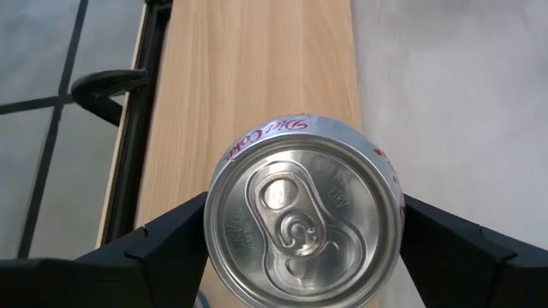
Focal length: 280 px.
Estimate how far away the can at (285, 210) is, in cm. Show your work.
Physical span ≈ 5.9 cm
Endpoints: (205, 210), (402, 210)
Apparent span = 402 - 205 = 197 px
Depth = focal length · physical span / apparent span = 280 · 5.9 / 197 = 8.4 cm
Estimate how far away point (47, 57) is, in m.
1.748
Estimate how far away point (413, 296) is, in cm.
21.1
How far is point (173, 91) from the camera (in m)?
0.280
